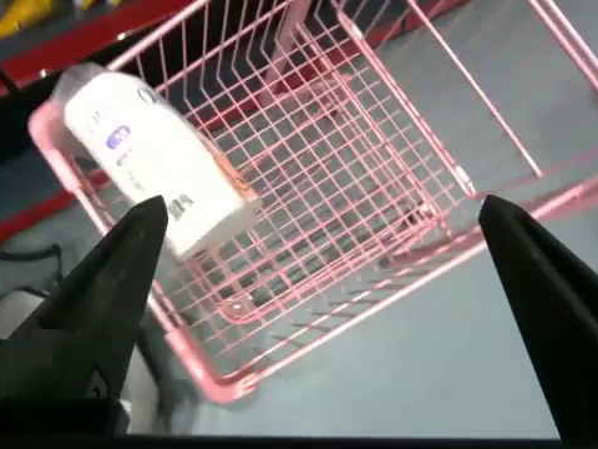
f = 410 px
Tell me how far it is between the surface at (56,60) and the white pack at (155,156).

Close to 16.3 inches.

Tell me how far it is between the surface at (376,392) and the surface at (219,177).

Close to 34.4 inches.

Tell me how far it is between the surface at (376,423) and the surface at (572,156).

Close to 38.4 inches.

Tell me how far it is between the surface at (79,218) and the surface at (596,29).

Close to 64.0 inches.

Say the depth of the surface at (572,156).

About 49.0 inches.

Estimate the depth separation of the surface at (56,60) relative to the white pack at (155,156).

10.5 inches behind.

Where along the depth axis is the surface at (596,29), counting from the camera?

About 51.0 inches from the camera.

